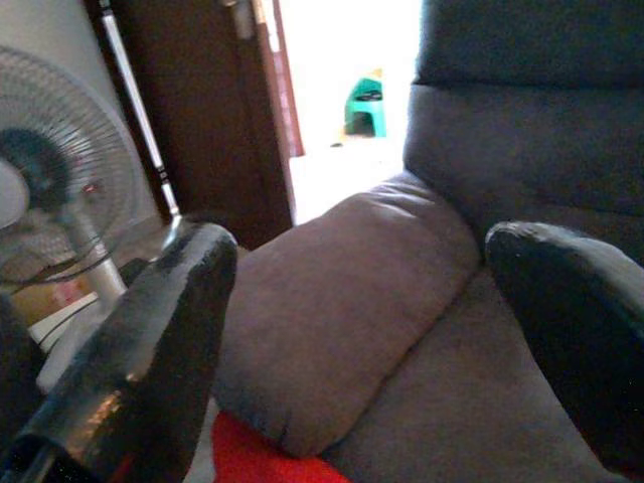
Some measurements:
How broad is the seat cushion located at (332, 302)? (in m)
The seat cushion located at (332, 302): about 0.258 m.
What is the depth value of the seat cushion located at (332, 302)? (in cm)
That's 53.2 cm.
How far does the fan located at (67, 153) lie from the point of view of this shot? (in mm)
I'd estimate 590 mm.
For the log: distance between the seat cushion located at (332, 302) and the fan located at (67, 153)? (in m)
I get 0.437 m.
